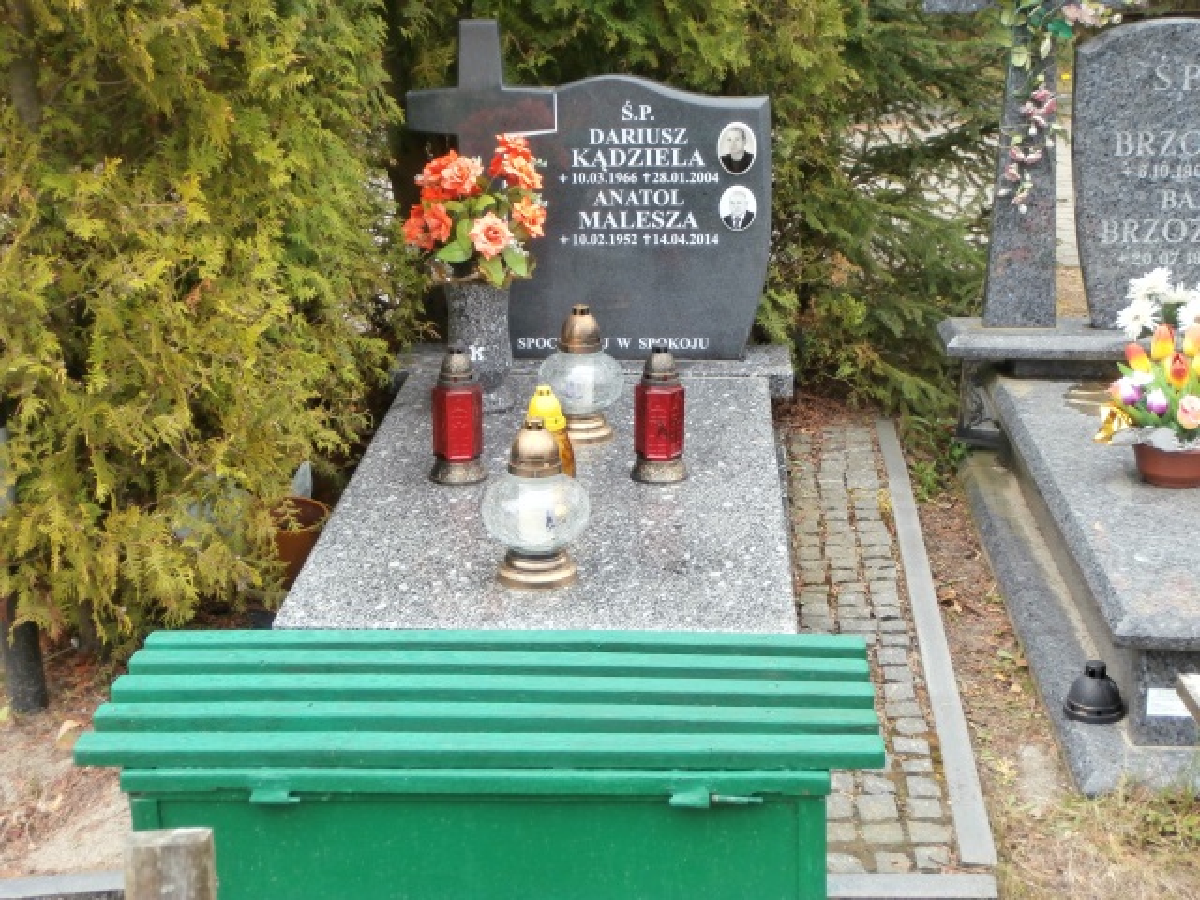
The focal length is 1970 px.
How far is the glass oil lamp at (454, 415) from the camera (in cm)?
394.4
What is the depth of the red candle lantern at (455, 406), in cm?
394.4
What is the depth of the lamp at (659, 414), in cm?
394.4
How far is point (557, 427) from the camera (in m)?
3.816
